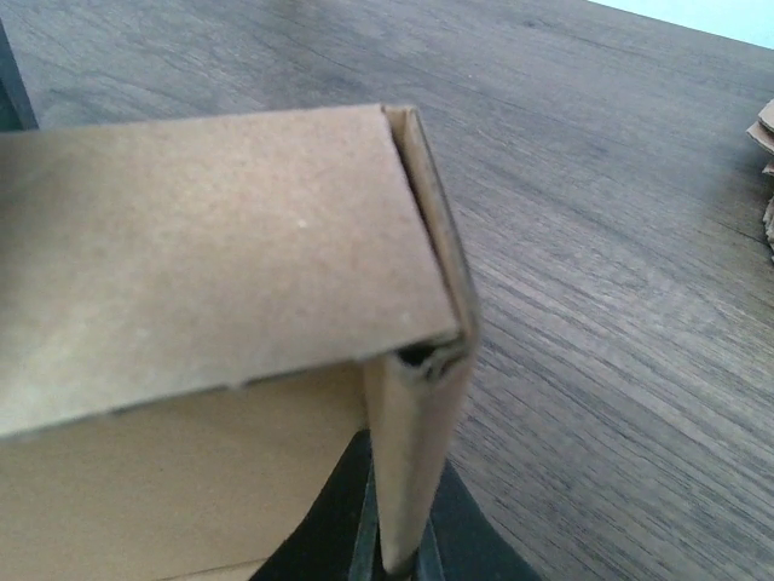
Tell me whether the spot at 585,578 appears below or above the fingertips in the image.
Below.
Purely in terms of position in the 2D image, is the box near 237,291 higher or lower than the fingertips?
Higher.
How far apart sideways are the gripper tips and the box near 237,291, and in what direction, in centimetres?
Left: 1.6 cm.
